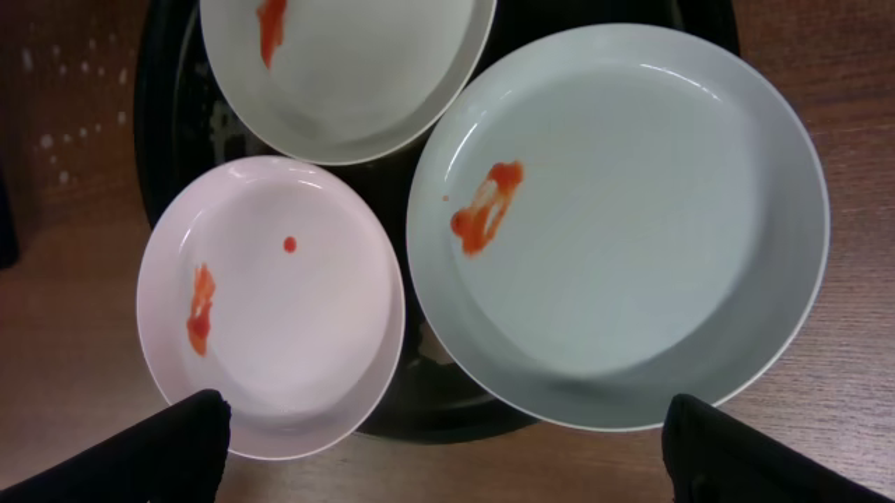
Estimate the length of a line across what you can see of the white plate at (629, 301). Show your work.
Real size ≈ 18.7 cm
Opposite edges: (419, 299), (814, 152)
Size in the image = √((814 − 419)² + (299 − 152)²) = 421 px
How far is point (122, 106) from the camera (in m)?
0.343
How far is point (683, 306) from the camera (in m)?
0.217
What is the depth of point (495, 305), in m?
0.256
